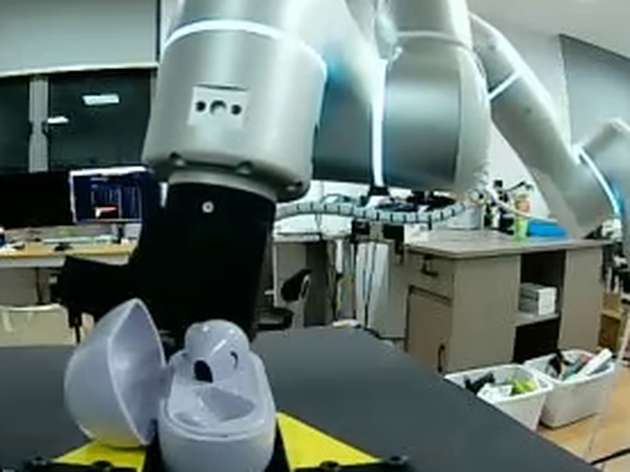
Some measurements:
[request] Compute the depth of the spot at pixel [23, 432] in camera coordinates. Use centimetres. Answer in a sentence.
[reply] The distance from the camera to the spot at pixel [23, 432] is 36 cm.
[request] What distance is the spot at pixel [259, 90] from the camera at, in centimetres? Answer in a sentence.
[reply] Measured from the camera, the spot at pixel [259, 90] is 23 cm away.
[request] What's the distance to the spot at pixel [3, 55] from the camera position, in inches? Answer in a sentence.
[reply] The range from the camera to the spot at pixel [3, 55] is 93 in.
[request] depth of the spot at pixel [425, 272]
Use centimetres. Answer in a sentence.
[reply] From the lens, the spot at pixel [425, 272] is about 198 cm away.
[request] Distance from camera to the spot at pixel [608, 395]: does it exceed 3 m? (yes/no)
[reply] no
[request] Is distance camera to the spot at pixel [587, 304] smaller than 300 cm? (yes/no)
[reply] yes
